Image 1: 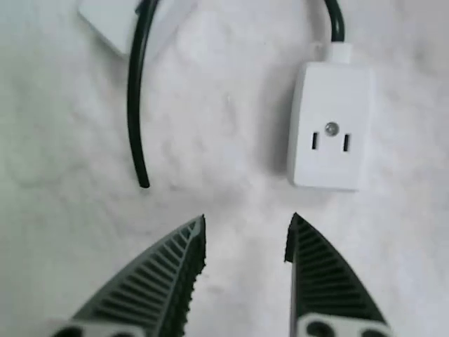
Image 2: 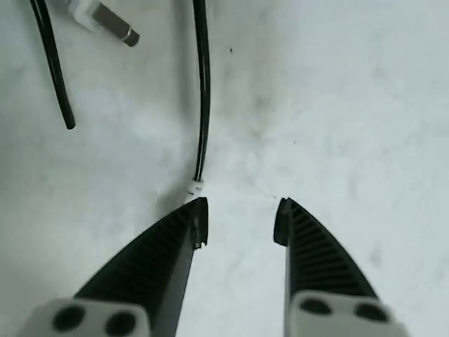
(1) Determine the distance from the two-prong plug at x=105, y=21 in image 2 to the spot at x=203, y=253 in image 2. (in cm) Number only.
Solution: 12.1
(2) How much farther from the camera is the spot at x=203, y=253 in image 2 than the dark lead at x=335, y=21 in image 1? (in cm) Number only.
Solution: 5.6
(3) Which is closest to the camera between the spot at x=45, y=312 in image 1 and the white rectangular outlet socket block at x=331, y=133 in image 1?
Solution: white rectangular outlet socket block at x=331, y=133 in image 1
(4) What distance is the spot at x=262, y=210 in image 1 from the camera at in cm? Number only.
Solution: 14.7
